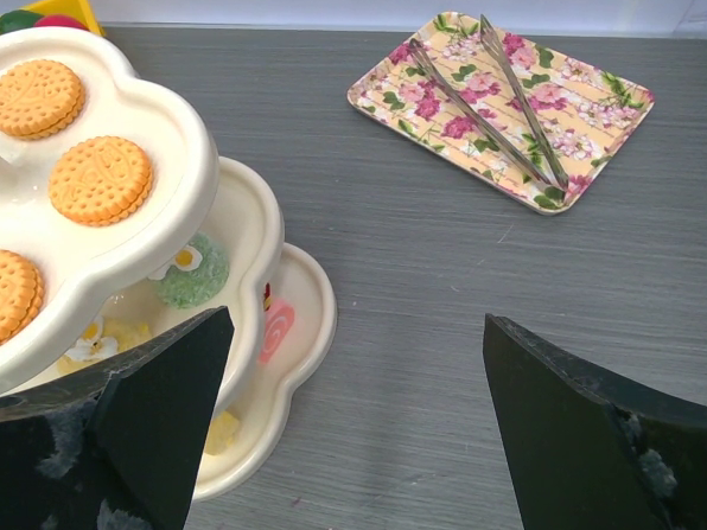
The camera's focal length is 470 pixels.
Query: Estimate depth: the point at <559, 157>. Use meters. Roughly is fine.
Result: 0.49
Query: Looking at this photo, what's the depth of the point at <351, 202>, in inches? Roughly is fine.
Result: 20
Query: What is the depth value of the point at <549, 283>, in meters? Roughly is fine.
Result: 0.43
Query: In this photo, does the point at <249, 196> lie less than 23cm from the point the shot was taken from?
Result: No.
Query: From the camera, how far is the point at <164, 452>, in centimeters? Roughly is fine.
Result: 10
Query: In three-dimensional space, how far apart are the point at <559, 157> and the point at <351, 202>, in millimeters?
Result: 227
